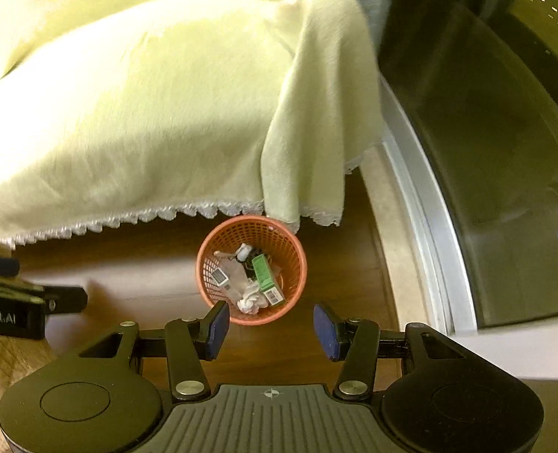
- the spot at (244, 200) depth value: 546 millimeters
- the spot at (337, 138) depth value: 417 millimeters
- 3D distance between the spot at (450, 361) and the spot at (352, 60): 378 millimeters
